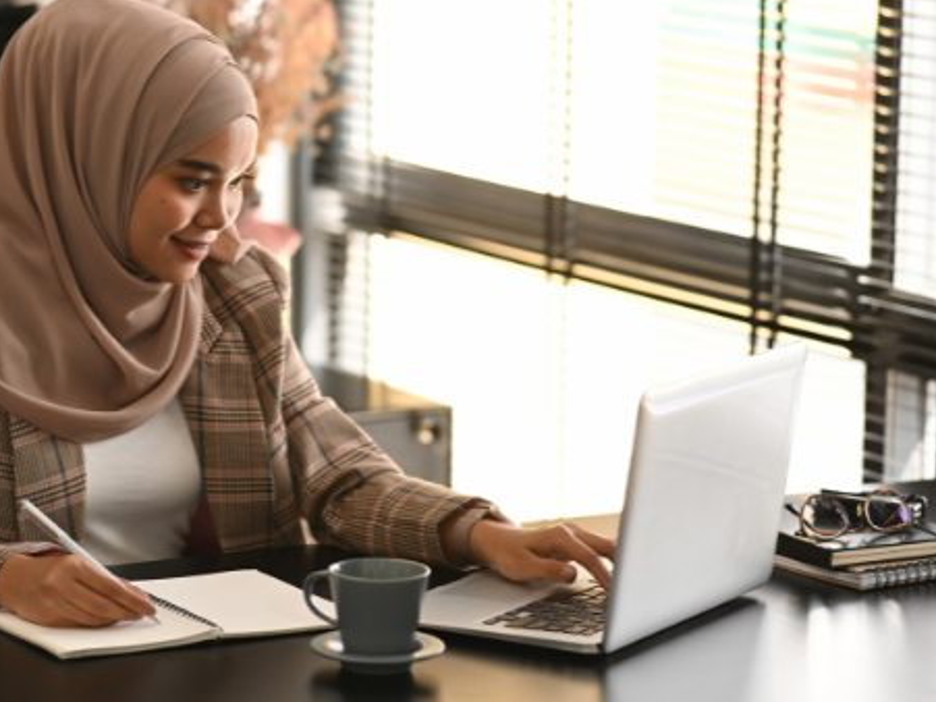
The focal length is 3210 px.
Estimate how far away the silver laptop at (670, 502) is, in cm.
271.6
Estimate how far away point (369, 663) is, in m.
2.615
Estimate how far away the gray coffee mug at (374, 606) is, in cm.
260.3
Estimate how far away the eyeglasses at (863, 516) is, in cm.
293.1
